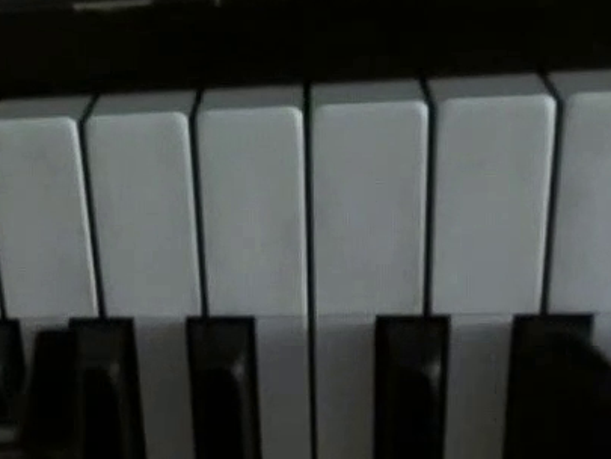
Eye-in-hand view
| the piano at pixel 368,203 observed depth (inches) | 9.2 |
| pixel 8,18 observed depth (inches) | 9.2 |
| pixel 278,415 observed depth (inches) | 10.0 |
